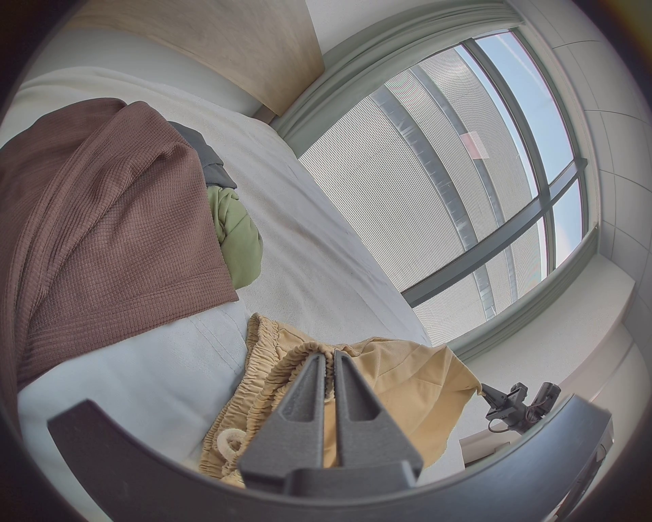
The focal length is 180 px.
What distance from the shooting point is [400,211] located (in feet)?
3.704

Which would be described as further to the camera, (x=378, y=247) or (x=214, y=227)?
(x=378, y=247)

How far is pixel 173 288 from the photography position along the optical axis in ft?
0.311

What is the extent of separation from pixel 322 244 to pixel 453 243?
1252 millimetres

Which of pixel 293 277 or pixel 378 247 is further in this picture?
pixel 378 247

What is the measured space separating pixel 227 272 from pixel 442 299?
5.199ft

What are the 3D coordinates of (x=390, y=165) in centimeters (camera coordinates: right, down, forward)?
(40.9, -61.5, 100.2)

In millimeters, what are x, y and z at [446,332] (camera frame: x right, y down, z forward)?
(1155, 675, 1408)

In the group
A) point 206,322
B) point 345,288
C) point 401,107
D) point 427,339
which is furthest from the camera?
point 427,339

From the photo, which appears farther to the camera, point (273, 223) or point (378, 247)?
point (378, 247)

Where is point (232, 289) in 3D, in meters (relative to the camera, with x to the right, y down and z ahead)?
(-0.085, 0.026, 0.149)

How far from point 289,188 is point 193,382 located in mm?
519

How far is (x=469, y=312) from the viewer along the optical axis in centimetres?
129.4

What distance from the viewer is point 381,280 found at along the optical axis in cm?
86.9

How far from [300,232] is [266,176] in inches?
6.97

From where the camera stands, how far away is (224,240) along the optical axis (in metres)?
0.161

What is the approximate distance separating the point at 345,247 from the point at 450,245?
3.483 ft

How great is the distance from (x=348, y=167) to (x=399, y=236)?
598 mm

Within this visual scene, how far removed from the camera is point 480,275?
1.146 meters

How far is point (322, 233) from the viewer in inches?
20.29

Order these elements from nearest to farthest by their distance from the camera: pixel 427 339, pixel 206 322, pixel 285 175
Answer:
pixel 206 322, pixel 285 175, pixel 427 339

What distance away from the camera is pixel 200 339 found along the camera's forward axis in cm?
10.1

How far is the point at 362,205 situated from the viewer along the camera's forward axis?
114.0cm
